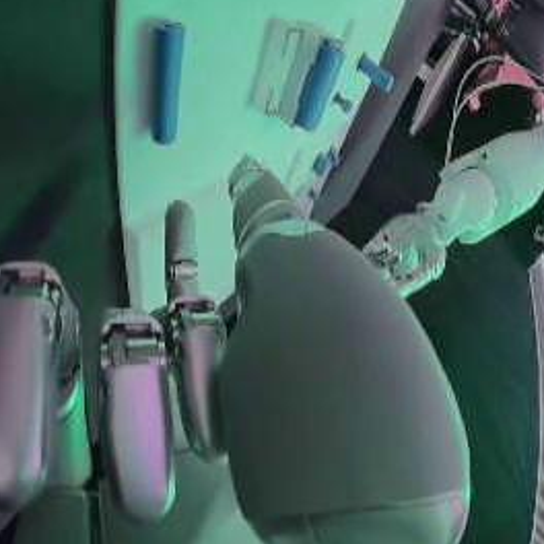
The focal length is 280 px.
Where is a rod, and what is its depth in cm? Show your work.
Position in the image: (165, 83)
Opposite edges: (164, 143), (169, 22)
Apparent span = sqrt((169 - 164)^2 + (143 - 22)^2) = 121 px
Real span: about 4.8 cm
Depth = focal length * real span / apparent span = 280 * 4.8 / 121 = 11.1 cm
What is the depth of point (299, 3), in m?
0.16
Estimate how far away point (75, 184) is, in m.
0.12
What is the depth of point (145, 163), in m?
0.15
